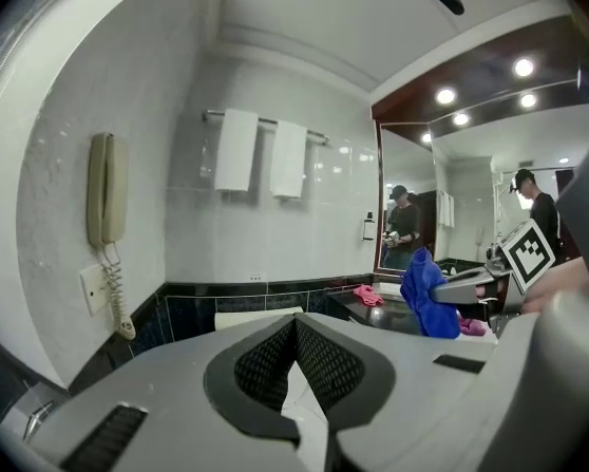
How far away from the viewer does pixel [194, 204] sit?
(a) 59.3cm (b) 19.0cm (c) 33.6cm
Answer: a
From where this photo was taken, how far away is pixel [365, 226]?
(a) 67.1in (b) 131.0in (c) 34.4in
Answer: c
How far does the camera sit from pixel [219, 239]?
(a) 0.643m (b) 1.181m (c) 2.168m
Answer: a
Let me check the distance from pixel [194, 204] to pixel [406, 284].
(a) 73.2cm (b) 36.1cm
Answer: a
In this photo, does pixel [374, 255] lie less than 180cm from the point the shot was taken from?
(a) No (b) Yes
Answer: b
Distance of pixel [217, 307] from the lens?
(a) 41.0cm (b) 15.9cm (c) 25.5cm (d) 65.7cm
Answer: d
